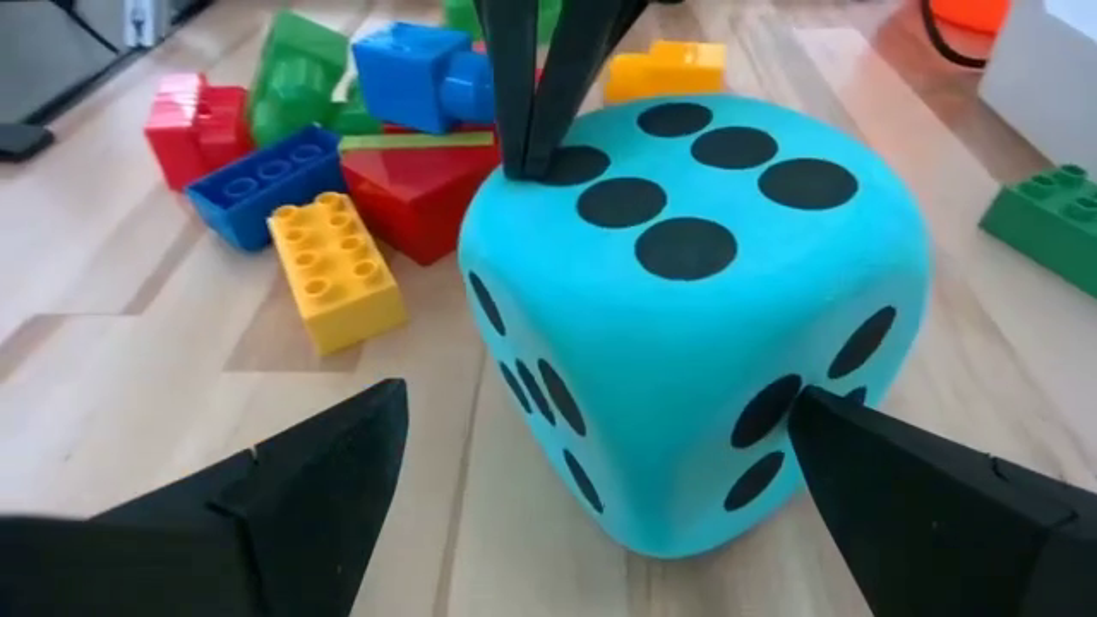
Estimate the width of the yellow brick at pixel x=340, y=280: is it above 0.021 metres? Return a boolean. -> true
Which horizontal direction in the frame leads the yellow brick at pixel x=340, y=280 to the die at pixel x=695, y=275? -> right
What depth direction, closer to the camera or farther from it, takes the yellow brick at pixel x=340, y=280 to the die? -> closer
